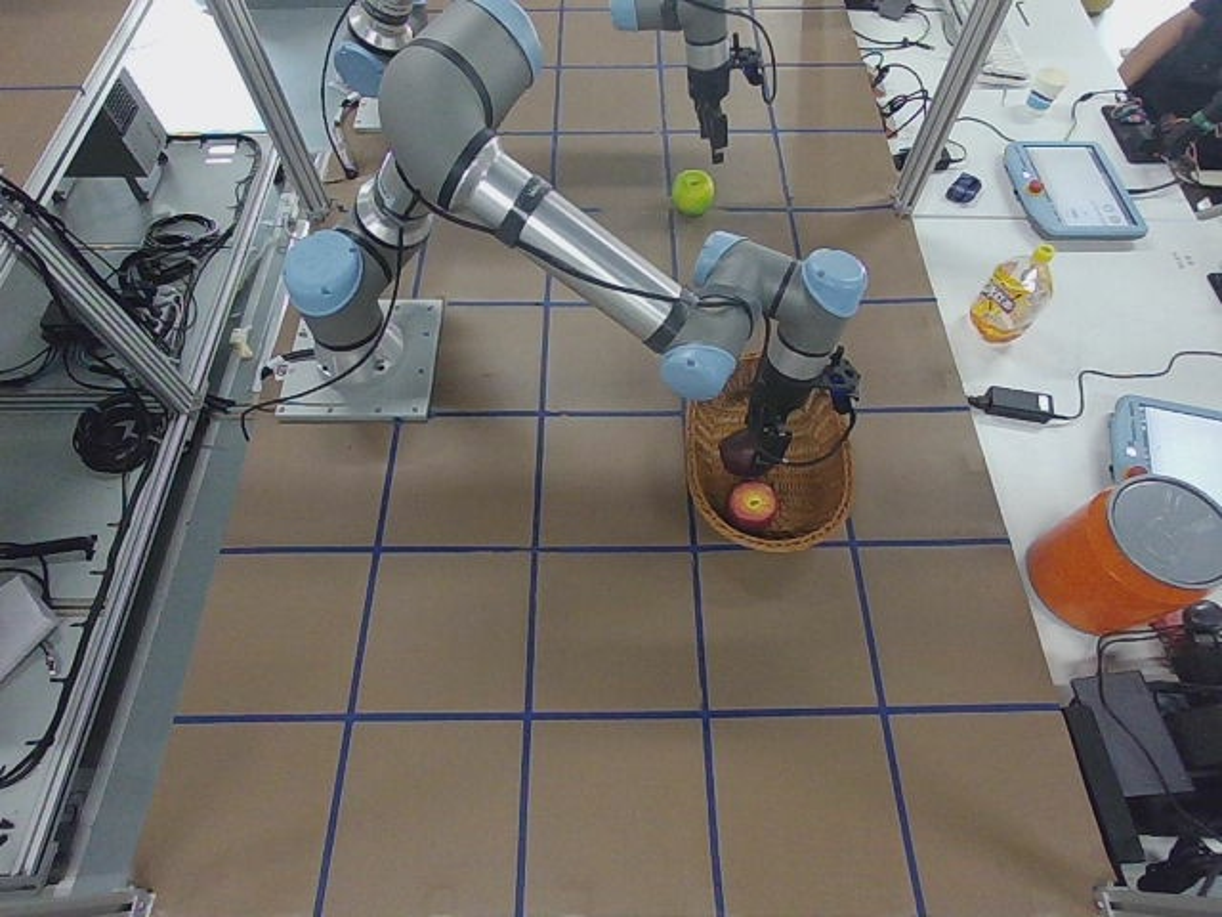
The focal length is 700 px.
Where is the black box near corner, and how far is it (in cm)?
(1148, 755), 90.3 cm
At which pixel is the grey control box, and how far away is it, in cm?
(126, 138), 219.7 cm
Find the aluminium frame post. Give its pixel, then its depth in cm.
(963, 85), 117.1 cm
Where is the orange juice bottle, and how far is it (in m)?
(1018, 289), 1.258 m
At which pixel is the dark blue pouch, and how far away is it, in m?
(967, 188), 1.520 m
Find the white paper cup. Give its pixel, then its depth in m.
(1051, 83), 1.638 m
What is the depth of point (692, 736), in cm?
93.0
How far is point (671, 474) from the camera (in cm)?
112.1
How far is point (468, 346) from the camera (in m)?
1.252
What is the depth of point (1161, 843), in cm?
92.8
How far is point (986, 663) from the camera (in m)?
0.972
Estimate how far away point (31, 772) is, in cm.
150.9
